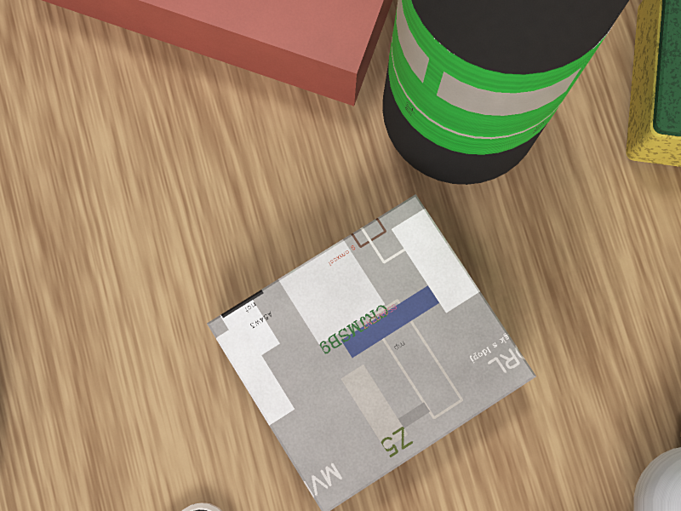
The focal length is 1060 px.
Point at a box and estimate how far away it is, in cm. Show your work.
Position in the image: (370, 353)
Endpoints: (265, 418), (477, 288)
Span in pixels = sqrt((477 - 265)**2 + (418 - 288)**2) = 249 px
Real span ~ 8.3 cm
Distance from the camera = focal length * real span / span in pixels = 1060 * 8.3 / 249 = 35.3 cm
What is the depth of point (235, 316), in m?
0.35
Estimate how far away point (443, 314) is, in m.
0.35
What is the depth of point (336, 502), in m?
0.34
